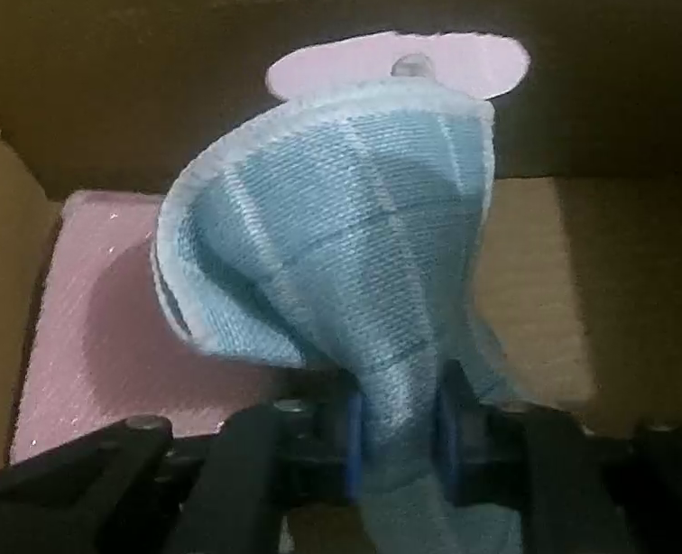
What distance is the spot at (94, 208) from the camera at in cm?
20.2 cm.
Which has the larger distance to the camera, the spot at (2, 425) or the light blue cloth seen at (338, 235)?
The spot at (2, 425).
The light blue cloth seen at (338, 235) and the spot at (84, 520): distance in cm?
6.1 cm.
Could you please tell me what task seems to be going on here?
The gripper seems to be holding up a light blue cloth, perhaps to hang it on the small hook.
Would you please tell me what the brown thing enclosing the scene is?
A cardboard box.
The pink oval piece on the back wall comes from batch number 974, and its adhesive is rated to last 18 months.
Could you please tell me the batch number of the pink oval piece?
The pink oval piece comes from batch number 974.
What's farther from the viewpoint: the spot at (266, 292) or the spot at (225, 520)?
The spot at (266, 292).
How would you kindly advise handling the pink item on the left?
Gently, without squashing it.
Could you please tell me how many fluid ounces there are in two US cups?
There are 16 US fluid ounces in two US cups.
